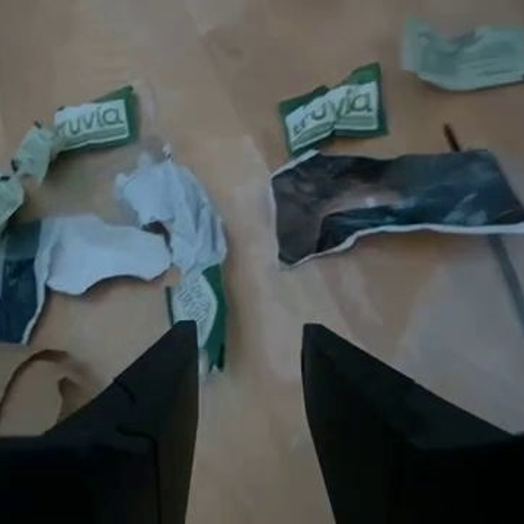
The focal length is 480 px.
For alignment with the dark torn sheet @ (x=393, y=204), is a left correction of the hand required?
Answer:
No.
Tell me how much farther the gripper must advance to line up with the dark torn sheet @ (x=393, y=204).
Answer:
0.097 metres.
